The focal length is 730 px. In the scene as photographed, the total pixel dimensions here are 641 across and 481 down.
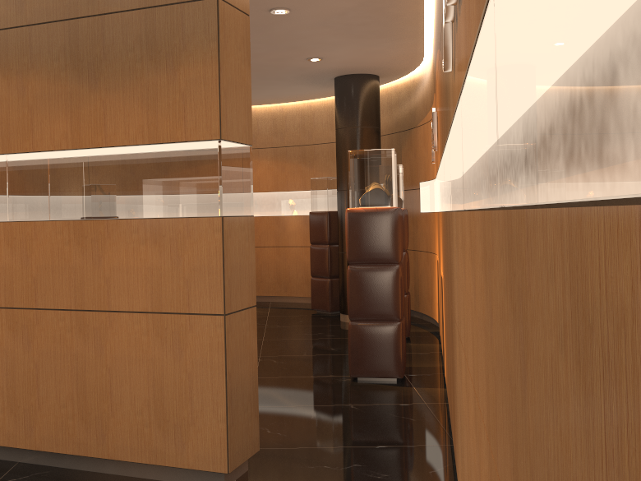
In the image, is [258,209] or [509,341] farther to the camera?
[258,209]

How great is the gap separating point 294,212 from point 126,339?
815 centimetres

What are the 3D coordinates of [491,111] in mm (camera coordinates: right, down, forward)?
(332, -251, 1425)

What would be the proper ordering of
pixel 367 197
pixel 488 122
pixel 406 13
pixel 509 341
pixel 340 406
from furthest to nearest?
1. pixel 406 13
2. pixel 367 197
3. pixel 340 406
4. pixel 488 122
5. pixel 509 341

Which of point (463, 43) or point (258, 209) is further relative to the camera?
point (258, 209)

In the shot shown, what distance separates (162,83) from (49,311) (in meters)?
1.48

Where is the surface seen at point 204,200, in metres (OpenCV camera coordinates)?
(-0.62, -0.21, 3.83)

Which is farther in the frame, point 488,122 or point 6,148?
point 6,148

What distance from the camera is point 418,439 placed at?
4.74 m

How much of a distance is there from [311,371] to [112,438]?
296 centimetres

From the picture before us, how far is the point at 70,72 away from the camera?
13.3ft

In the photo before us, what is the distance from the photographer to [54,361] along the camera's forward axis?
4.17 m

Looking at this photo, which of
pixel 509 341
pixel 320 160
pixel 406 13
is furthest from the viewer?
pixel 320 160

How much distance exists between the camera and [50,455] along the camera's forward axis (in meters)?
4.27

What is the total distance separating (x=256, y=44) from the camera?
25.7 ft

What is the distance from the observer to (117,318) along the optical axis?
402 cm

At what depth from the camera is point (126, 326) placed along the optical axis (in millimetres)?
4008

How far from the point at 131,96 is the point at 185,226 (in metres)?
0.79

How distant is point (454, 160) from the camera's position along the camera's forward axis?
3300mm

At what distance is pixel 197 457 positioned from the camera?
389 cm

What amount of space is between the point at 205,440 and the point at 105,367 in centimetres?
71

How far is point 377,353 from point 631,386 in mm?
5908

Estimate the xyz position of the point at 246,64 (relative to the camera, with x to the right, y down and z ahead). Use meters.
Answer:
(-0.42, -1.00, 4.08)
